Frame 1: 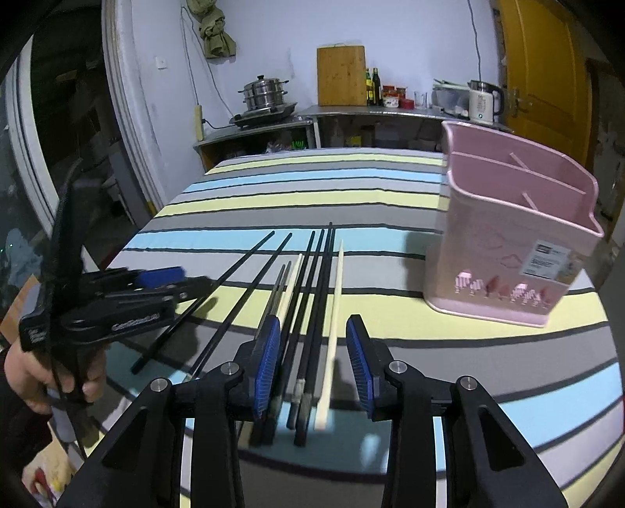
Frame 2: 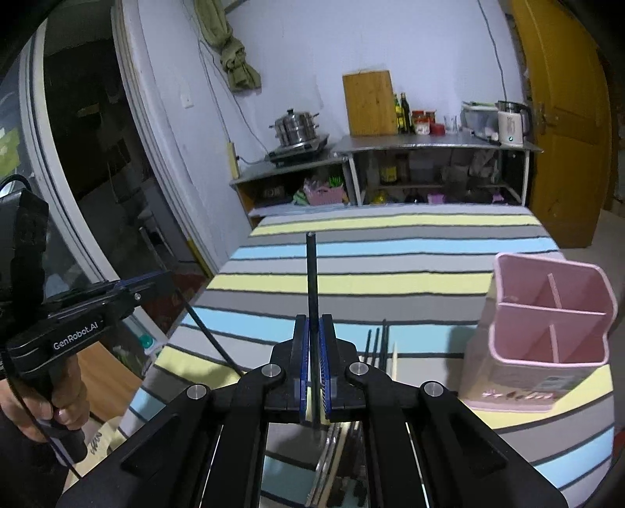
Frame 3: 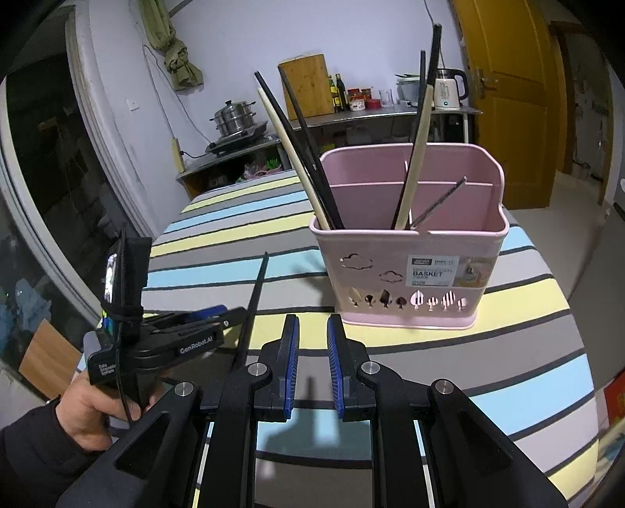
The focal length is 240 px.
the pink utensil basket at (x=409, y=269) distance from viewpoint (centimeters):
16.2
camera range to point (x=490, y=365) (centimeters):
15.1
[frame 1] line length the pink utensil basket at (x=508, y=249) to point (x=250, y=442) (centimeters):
21.9
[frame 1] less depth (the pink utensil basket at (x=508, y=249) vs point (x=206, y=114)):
pink utensil basket at (x=508, y=249)
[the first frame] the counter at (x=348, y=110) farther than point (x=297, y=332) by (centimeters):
87.1
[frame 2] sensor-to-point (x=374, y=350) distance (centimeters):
27.7
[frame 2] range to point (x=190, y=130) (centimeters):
105.5
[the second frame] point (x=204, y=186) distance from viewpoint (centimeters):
122.4
